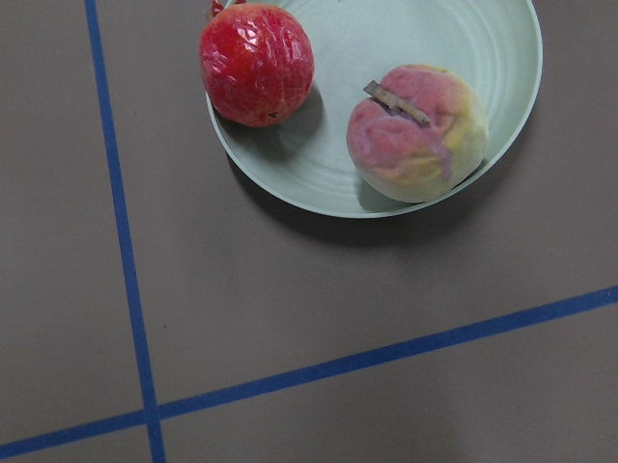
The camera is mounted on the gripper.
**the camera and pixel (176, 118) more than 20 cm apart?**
Yes

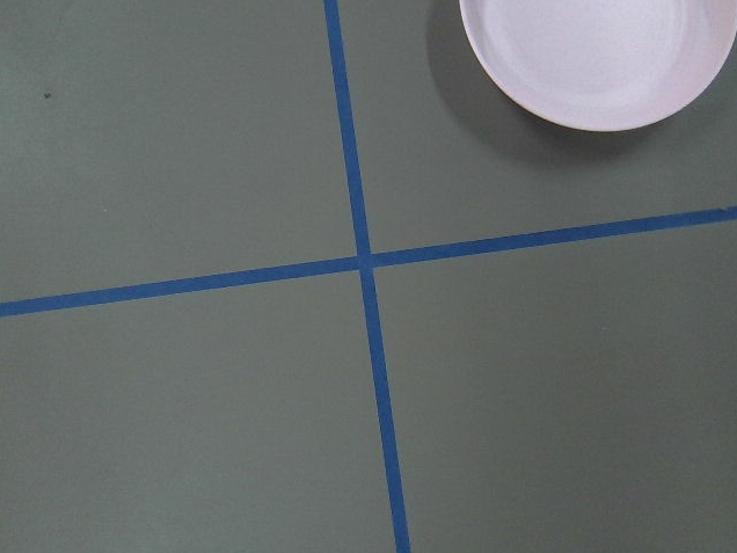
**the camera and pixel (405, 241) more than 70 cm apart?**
No

